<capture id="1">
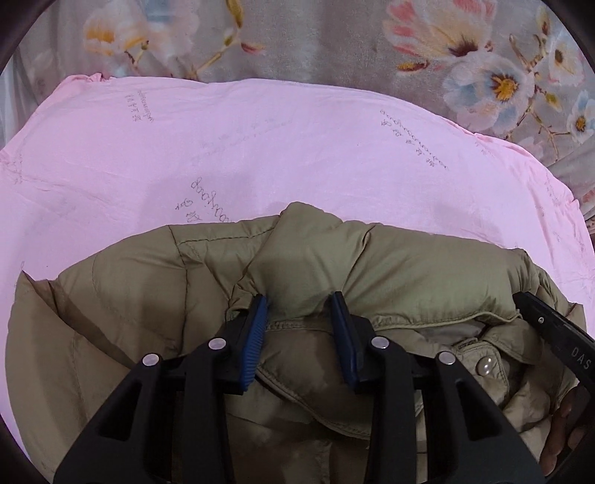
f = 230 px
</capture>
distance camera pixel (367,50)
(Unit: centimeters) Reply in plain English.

Somewhere near 24 centimetres.

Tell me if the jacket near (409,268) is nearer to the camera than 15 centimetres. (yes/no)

yes

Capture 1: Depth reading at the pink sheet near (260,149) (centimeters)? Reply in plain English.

The pink sheet near (260,149) sits about 20 centimetres away.

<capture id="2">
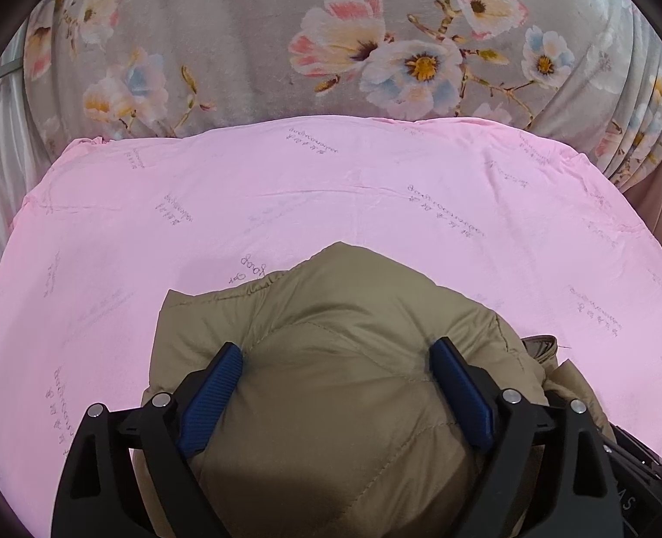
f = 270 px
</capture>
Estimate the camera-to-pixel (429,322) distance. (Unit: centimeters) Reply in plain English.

Approximately 12 centimetres.

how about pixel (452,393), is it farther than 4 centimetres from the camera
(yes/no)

yes

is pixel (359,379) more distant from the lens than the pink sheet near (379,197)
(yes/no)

no

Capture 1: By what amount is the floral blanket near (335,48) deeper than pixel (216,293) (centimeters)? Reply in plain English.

It's 14 centimetres farther away.

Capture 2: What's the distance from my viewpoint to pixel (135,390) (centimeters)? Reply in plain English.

Around 14 centimetres.

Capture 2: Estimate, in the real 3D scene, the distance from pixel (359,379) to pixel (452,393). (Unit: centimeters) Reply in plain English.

Approximately 4 centimetres.

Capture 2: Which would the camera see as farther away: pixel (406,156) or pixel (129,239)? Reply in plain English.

I'd go with pixel (406,156).

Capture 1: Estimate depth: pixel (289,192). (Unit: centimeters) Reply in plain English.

Maybe 18 centimetres.

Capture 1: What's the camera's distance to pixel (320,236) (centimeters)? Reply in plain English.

Pixel (320,236) sits about 12 centimetres away.

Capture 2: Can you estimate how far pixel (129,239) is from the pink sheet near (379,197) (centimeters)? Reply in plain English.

It comes to 32 centimetres.

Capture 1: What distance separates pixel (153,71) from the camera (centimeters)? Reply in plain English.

About 26 centimetres from the camera.

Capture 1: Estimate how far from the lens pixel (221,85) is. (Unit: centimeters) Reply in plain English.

Maybe 27 centimetres.

